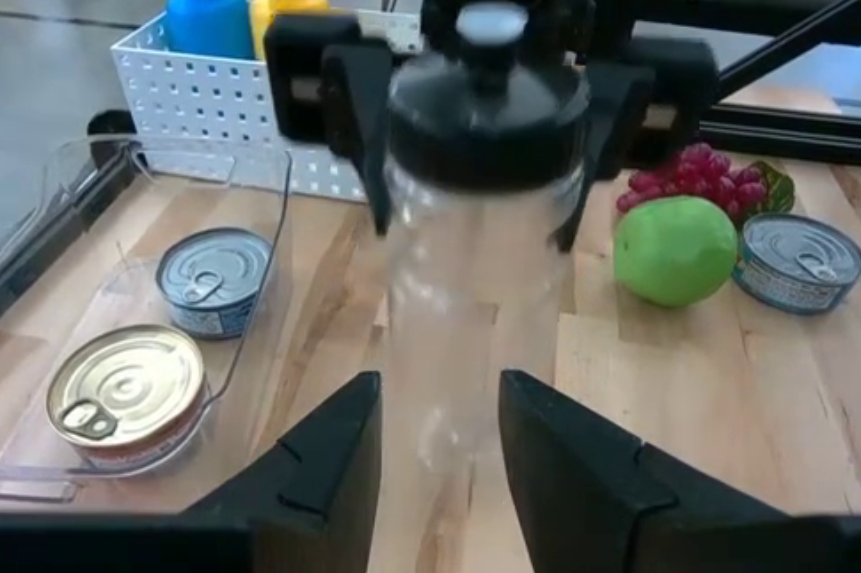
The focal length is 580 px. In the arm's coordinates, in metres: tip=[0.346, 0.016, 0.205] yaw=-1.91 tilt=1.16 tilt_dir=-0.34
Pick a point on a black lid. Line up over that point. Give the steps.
Black lid: pixel (487, 114)
Going straight down, the gripper lands: below the picture
Offset right in the picture ≈ 0.017 m
Offset up in the picture ≈ 0.088 m
Picture right, in the arm's axes = (cos(yaw), sin(yaw)) = (cos(-1.91), sin(-1.91)) = (-0.333, -0.943)
Picture up, in the arm's axes = (-sin(yaw), cos(yaw)) = (0.943, -0.333)
Move = offset right × picture right + offset up × picture up = 0.017 × (-0.333, -0.943) + 0.088 × (0.943, -0.333) = (0.077, -0.045) m
Goal = tip + move = (0.346, 0.016) + (0.077, -0.045) = (0.423, -0.029) m
Length of the move = √(0.077² + (-0.045)²) = 0.089 m
Already lined up (within 0.02 m)? 0.089 ≥ 0.02, so no
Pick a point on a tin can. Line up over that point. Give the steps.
Tin can: pixel (799, 268)
Going straight down, the gripper lands: below the picture
Offset right in the picture ≈ 0.291 m
Offset up in the picture ≈ 0.251 m
Picture right, in the arm's axes = (cos(yaw), sin(yaw)) = (cos(-1.91), sin(-1.91)) = (-0.333, -0.943)
Picture up, in the arm's axes = (-sin(yaw), cos(yaw)) = (0.943, -0.333)
Move = offset right × picture right + offset up × picture up = 0.291 × (-0.333, -0.943) + 0.251 × (0.943, -0.333) = (0.140, -0.358) m
Goal = tip + move = (0.346, 0.016) + (0.140, -0.358) = (0.486, -0.342) m
Length of the move = √(0.140² + (-0.358)²) = 0.384 m
Already lined up (within 0.02 m)? 0.384 ≥ 0.02, so no
